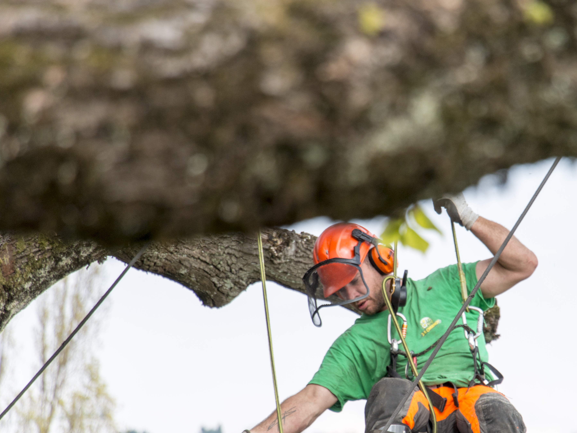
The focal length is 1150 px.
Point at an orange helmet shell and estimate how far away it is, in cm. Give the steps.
Position in the image: (341, 250)
Opposite edges: (324, 296), (351, 223)
Size in pixels = sqrt((351 - 324)^2 + (296 - 223)^2) = 78 px
True size: about 23.9 cm
Depth = focal length * true size / size in pixels = 1150 * 23.9 / 78 = 352.4 cm
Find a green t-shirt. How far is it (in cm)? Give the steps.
Position in the image: (421, 333)
Opposite edges: (320, 384), (493, 298)
Size in pixels = sqrt((493 - 320)^2 + (384 - 298)^2) = 193 px
True size: about 60.2 cm
Depth = focal length * true size / size in pixels = 1150 * 60.2 / 193 = 358.7 cm
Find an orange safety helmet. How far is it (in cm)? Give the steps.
Position in the image: (342, 263)
Opposite edges: (309, 297), (372, 233)
Size in pixels = sqrt((372 - 309)^2 + (297 - 233)^2) = 90 px
True size: about 27.6 cm
Depth = focal length * true size / size in pixels = 1150 * 27.6 / 90 = 352.7 cm
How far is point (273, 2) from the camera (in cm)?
173.2
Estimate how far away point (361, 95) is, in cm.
173.3
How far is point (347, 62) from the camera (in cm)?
172.6
